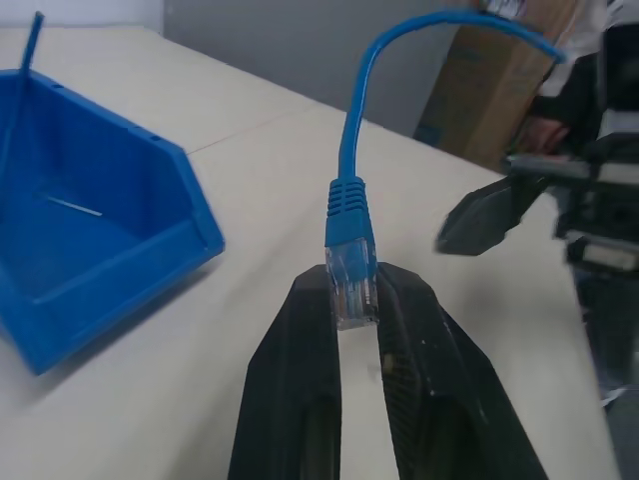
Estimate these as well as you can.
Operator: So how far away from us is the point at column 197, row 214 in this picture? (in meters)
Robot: 0.231 meters.
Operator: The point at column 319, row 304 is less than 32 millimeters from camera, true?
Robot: No.
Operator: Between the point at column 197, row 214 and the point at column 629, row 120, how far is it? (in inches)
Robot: 8.5 inches.
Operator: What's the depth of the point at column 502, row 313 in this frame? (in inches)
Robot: 12.2 inches.
